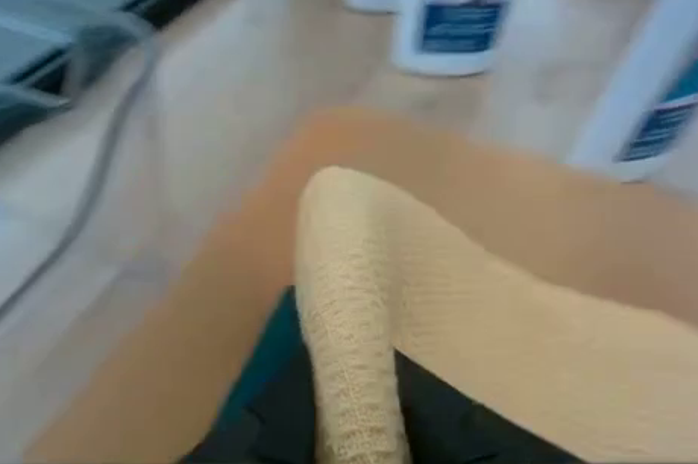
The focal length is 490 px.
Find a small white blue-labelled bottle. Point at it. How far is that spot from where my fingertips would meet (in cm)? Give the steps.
Where the fingertips would meet: at (339, 358), depth ≈ 11.0 cm
Small white blue-labelled bottle: at (449, 23), depth ≈ 29.0 cm
Ahead = object depth - fingertip depth = 29.0 - 11.0 = 18.0 cm
Right of the fingertips ≈ 8.3 cm
Down from the fingertips ≈ -16.7 cm
Straight-line distance = sqrt(ahead^2 + right^2 + down^2) = sqrt(18.0^2 + 8.3^2 + (-16.7)^2) = 25.9 cm
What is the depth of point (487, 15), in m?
0.29
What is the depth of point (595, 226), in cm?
23.2
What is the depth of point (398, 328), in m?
0.14
